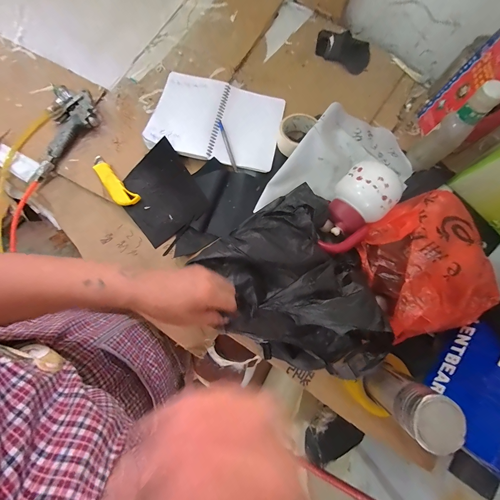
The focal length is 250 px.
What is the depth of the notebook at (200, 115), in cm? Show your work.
Opposite edges: (153, 111), (277, 138)
Real size ≈ 29.1 cm
Apparent size = √((277 - 153)² + (138 - 111)²) = 127 px
Distance from the camera = focal length · real size / apparent size = 250 · 29.1 / 127 = 57.3 cm
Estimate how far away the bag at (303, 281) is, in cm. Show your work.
Opposite edges: (262, 208), (355, 379)
Real size ≈ 32.8 cm
Apparent size = √((355 - 262)² + (379 - 208)²) = 195 px
Distance from the camera = focal length · real size / apparent size = 250 · 32.8 / 195 = 42.1 cm
